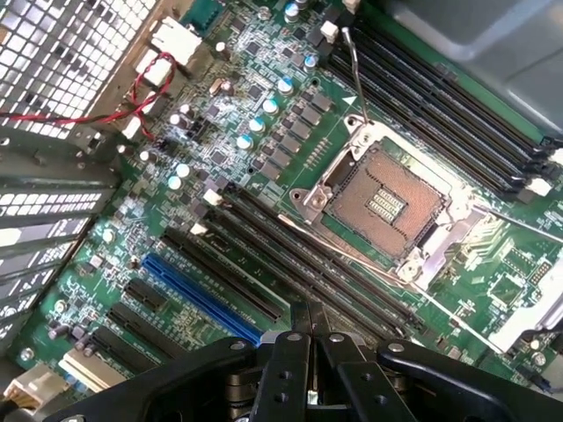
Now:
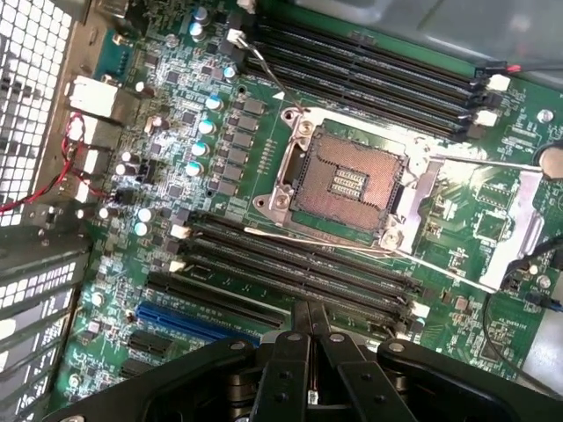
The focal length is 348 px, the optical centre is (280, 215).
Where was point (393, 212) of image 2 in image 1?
[420, 246]
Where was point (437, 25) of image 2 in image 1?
[523, 83]
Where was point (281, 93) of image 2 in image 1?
[352, 98]
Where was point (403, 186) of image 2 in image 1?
[437, 225]
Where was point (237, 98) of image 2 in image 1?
[308, 89]
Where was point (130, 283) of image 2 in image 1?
[145, 231]
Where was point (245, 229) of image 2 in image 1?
[279, 216]
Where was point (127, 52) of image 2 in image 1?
[218, 9]
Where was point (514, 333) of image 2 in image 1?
hidden
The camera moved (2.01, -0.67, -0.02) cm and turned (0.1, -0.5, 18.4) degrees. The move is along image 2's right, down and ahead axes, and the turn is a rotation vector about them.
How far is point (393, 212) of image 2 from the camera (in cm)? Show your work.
Match in image 1: (420, 246)
Lens distortion: small
With the camera's turn undone = (420, 246) rotated by (-0.1, 0.5, -18.4) degrees = (426, 200)
Shift in x = 426 - 393 = 33 px
Pixels from centre = 426 - 280 = 146 px
Depth = (focal length × move right - pixels from centre × move ahead) / shift = (348 × 2.01 - 146 × (-0.02)) / 33 = (699.48 - (-2.92)) / 33 = 702.4 / 33 = 21.3 cm
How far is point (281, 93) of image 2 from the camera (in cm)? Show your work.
Match in image 1: (352, 98)
Lens distortion: small
With the camera's turn undone = (352, 98) rotated by (-0.1, 0.5, -18.4) degrees = (314, 81)
Shift in x = 314 - 281 = 33 px
Pixels from centre = 314 - 280 = 34 px
Depth = (focal length × move right - pixels from centre × move ahead) / shift = (348 × 2.01 - 34 × (-0.02)) / 33 = (699.48 - (-0.68)) / 33 = 700.16 / 33 = 21.2 cm
